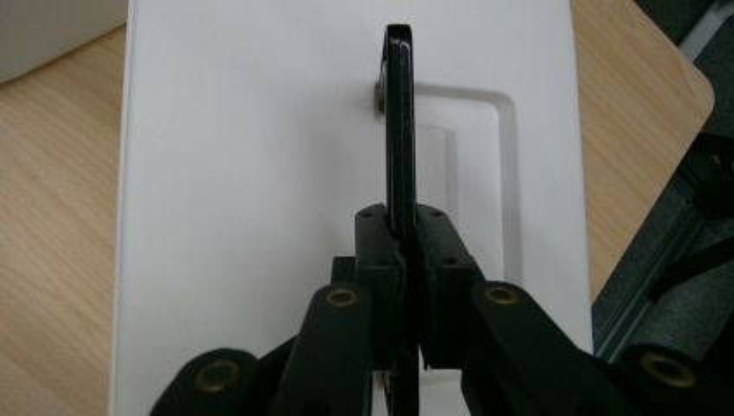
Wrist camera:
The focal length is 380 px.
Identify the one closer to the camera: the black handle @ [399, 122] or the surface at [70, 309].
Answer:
The black handle @ [399, 122].
